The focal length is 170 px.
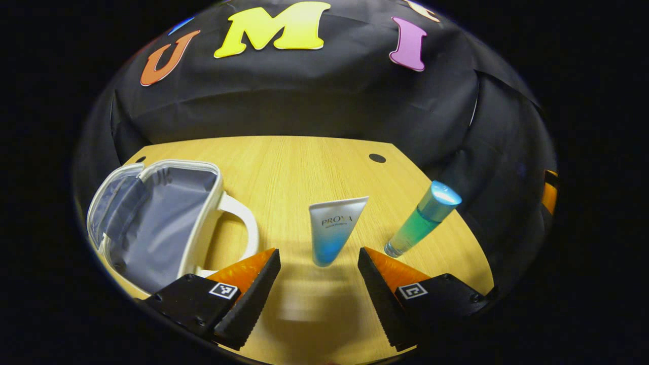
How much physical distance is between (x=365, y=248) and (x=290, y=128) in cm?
44.5

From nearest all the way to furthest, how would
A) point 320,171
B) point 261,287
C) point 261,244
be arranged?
1. point 261,287
2. point 261,244
3. point 320,171

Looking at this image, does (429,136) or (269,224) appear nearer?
(269,224)

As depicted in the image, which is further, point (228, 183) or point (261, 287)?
point (228, 183)

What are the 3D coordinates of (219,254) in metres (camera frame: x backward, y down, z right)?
(-0.162, 0.107, -0.138)

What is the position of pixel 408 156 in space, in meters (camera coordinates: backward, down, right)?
(-0.611, -0.135, 0.365)

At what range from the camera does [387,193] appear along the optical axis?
307 millimetres

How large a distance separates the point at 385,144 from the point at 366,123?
4.43 inches

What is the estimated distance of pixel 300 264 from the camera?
176 mm

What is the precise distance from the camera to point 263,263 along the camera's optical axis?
10.7 centimetres

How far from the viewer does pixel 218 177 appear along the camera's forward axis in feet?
0.634

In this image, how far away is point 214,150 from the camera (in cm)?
36.9

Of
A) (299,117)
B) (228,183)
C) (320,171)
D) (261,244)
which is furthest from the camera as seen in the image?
(299,117)

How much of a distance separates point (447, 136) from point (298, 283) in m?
0.760

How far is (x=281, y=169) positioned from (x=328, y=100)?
0.911 feet

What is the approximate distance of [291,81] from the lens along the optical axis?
356mm

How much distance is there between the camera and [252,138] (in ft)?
1.471

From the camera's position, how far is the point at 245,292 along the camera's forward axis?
0.066 m

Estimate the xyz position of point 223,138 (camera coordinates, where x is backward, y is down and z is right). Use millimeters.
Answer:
(-431, -168, -326)

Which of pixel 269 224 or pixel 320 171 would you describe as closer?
pixel 269 224

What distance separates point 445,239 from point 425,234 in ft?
0.487

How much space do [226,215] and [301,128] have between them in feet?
1.214

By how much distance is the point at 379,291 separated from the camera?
0.079 m
